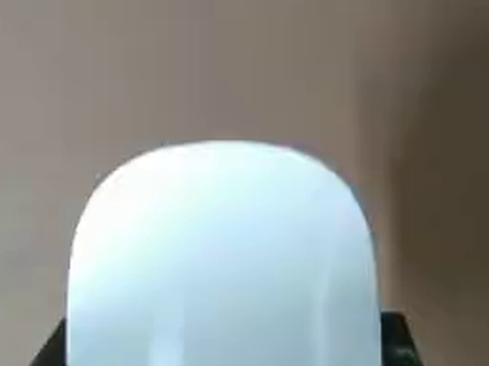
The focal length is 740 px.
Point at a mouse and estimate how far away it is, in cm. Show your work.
Location: (222, 325)
Endpoints: (67, 337), (380, 337)
Span in pixels = 380 - 67 = 313 px
Real span ≈ 5.7 cm
Depth = focal length × real span / span in pixels = 740 × 5.7 / 313 = 13.5 cm
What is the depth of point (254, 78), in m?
0.244
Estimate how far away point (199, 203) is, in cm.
13.5
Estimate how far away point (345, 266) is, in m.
0.135
